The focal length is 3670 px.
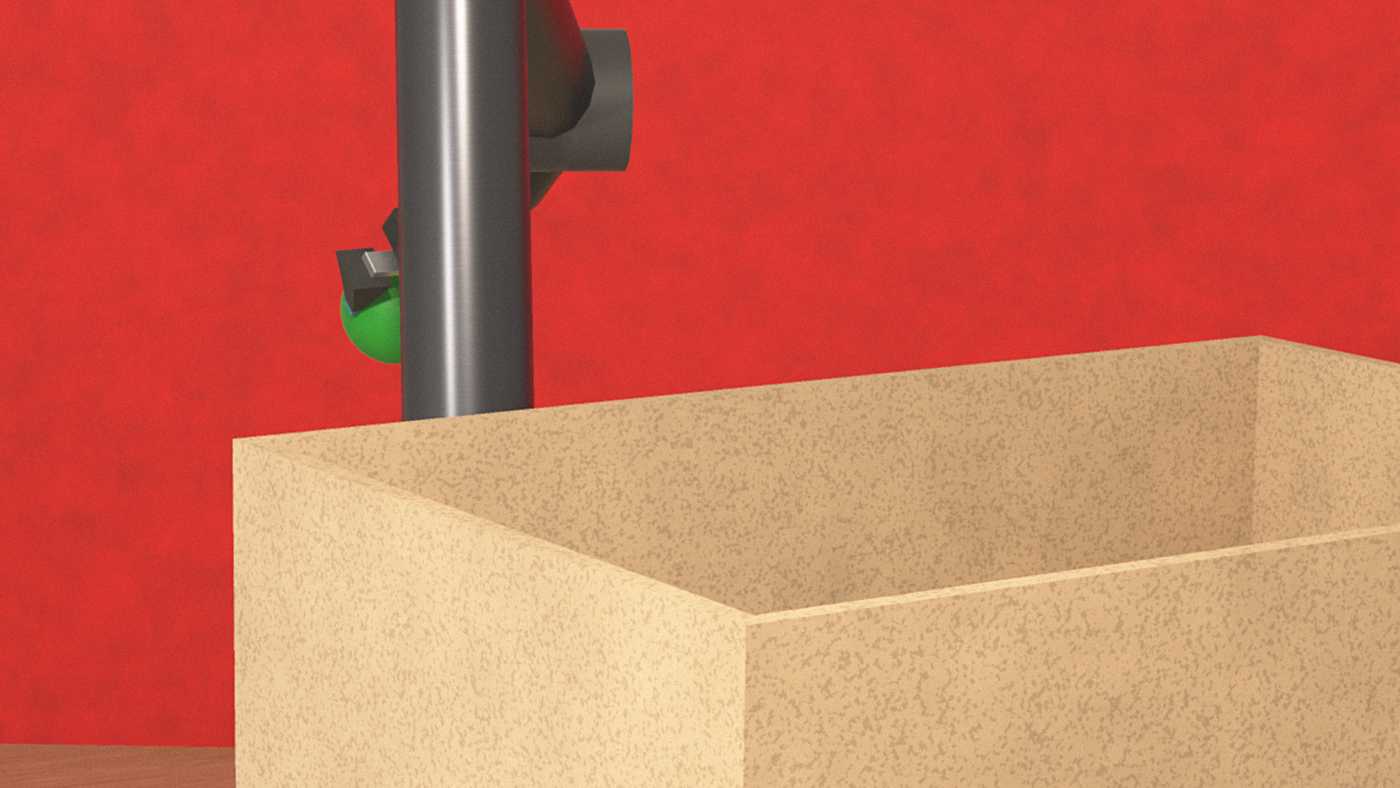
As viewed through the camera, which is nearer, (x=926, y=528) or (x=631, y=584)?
(x=631, y=584)

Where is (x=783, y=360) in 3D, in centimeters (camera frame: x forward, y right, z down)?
(473.7, 10.8, -4.3)

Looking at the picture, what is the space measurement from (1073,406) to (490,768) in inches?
20.34

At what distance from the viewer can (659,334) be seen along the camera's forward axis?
473.3 centimetres

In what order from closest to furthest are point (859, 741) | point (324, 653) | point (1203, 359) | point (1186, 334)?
point (859, 741) → point (324, 653) → point (1203, 359) → point (1186, 334)

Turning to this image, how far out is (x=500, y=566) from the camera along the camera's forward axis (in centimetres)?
141.9

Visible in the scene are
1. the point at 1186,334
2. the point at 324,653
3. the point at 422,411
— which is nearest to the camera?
the point at 324,653

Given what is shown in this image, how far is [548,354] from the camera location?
186.60 inches

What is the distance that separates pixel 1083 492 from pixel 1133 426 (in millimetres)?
45

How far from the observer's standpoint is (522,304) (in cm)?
176.4

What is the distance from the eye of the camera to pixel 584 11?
4662mm

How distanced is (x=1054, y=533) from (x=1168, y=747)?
0.468 m

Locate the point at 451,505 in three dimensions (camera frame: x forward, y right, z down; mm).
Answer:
(1662, -113, 51)

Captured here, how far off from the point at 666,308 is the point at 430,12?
296.8 centimetres

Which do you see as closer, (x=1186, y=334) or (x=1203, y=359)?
(x=1203, y=359)

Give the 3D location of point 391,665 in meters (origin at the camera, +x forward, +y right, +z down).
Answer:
(1.501, -0.126, 0.111)

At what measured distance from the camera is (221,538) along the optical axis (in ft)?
15.706

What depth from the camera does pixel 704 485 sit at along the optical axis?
5.700ft

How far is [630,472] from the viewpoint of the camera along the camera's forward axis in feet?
5.620

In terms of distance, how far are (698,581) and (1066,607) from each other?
1.339 ft

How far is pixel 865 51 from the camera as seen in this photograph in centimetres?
466.7

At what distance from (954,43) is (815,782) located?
3.419 meters
